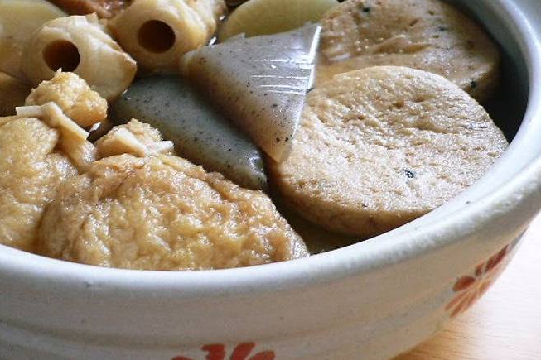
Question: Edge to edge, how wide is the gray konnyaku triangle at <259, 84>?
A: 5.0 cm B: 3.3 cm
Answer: A

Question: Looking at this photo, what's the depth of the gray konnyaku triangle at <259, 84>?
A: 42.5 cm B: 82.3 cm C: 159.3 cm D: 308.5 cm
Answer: A

